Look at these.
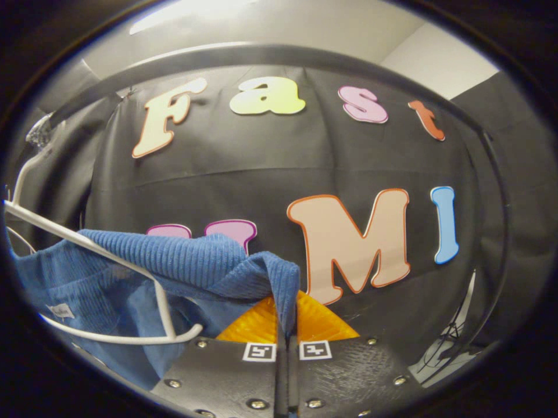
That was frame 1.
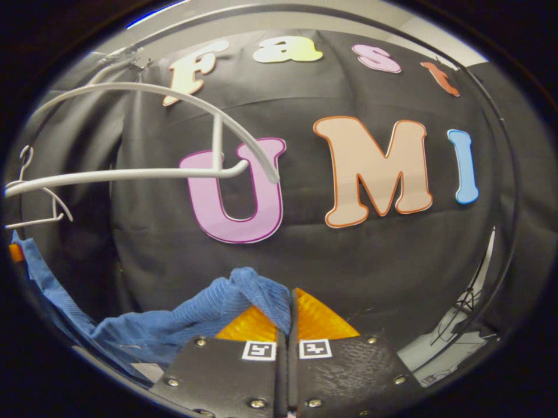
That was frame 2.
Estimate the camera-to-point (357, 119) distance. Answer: 40.6 cm.
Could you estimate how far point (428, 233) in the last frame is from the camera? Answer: 42.7 cm.
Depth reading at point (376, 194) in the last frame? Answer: 42.6 cm.
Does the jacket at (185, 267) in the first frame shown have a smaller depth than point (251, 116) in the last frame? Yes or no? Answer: Yes.
